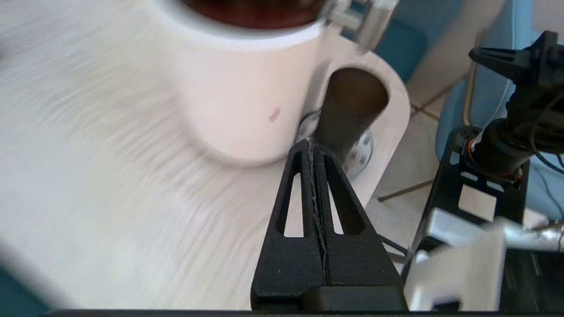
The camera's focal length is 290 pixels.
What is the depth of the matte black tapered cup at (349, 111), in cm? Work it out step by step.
Real span ≈ 6.8 cm
Edge pixels: (326, 93), (368, 127)
Apparent span = √((368 - 326)² + (127 - 93)²) = 54 px
Distance = focal length · real span / apparent span = 290 · 6.8 / 54 = 36.5 cm
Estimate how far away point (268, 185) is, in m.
0.45
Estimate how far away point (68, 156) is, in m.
0.44
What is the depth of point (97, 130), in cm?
47.0
